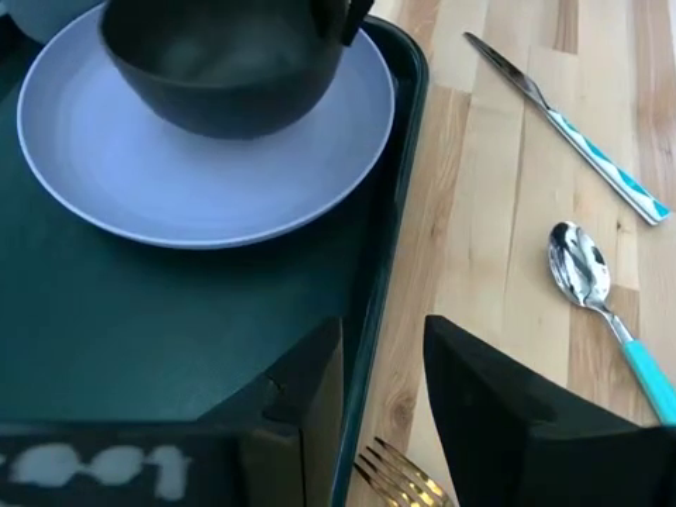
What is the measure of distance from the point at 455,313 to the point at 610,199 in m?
0.157

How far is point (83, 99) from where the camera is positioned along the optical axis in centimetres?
33.3

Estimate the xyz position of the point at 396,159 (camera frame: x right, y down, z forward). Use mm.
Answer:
(41, -66, 324)

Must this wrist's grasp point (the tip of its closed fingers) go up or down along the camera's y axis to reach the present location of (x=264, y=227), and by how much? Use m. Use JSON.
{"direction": "up", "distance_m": 0.037}

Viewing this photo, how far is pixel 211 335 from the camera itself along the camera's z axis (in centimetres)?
27.3

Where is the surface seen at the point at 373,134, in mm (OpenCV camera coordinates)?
(25, -83, 320)

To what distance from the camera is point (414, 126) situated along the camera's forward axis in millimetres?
333

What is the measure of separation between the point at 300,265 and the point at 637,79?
345mm

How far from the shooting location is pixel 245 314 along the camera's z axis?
28.0 centimetres

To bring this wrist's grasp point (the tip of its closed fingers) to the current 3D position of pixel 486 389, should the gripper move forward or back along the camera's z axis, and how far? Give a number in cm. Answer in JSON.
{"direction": "back", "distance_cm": 3.8}

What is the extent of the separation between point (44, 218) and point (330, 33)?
222 millimetres

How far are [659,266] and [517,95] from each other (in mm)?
175

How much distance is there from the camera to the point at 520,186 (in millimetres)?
336

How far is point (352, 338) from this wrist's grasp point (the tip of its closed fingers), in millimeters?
165

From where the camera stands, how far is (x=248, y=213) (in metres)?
0.306

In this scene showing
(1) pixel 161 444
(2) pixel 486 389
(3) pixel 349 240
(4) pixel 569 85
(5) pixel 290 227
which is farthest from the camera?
(4) pixel 569 85

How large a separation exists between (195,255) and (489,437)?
0.840ft

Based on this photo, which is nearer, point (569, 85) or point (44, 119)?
point (44, 119)

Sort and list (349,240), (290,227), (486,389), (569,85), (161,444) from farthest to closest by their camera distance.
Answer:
(569,85) > (349,240) > (290,227) > (486,389) > (161,444)

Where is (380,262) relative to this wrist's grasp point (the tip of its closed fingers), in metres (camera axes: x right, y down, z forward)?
(0.014, -0.015, 0.172)

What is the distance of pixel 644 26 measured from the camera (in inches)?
16.96

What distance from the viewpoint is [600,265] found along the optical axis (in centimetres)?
29.0

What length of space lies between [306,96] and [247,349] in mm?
156

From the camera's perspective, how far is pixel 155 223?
0.967 feet

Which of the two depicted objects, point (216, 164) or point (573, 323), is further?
point (216, 164)

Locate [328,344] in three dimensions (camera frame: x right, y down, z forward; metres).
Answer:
(-0.002, 0.017, 0.087)

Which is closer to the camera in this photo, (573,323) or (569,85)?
(573,323)
